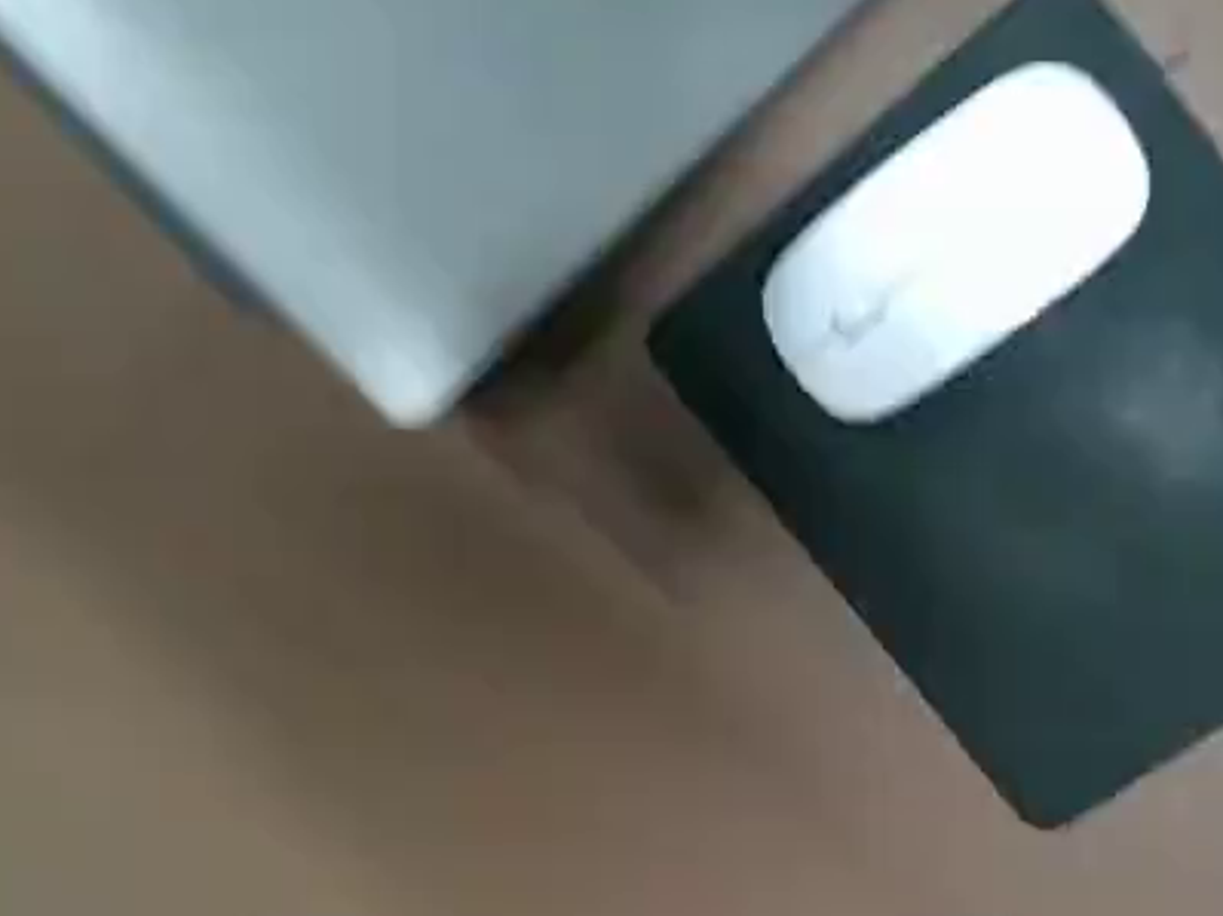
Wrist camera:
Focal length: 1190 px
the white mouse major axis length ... 4.4 in
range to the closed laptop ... 11.7 in
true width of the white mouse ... 2.3 in
